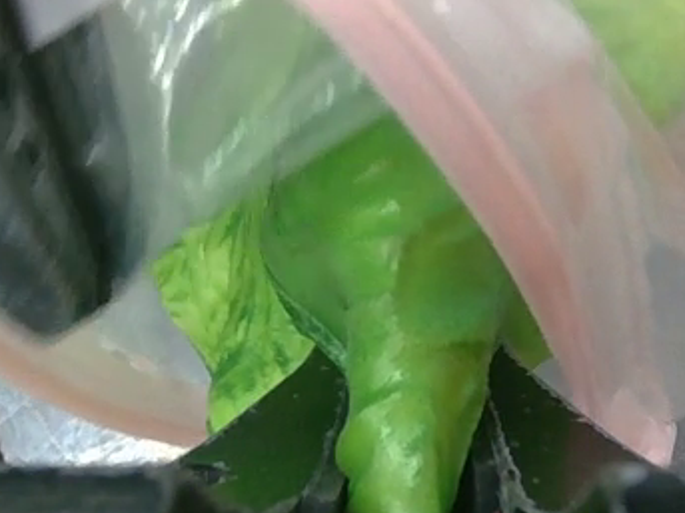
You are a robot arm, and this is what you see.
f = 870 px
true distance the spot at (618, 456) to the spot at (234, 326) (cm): 9.0
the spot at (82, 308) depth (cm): 9.0
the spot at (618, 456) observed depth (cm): 7.9
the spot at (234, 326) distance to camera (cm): 15.7
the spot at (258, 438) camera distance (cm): 8.7
